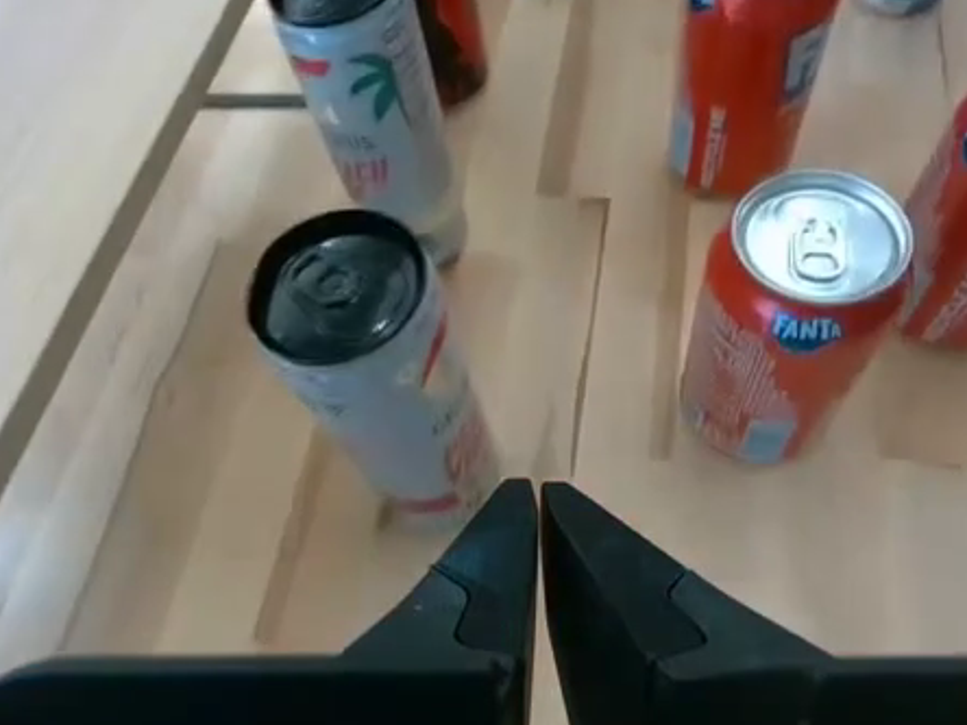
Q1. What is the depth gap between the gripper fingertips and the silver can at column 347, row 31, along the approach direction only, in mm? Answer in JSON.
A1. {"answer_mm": 198}

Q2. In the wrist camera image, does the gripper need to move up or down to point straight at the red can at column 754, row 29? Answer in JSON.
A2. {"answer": "up"}

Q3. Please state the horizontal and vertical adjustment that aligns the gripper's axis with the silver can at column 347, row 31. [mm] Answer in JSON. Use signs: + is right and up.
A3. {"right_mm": -58, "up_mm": 91}

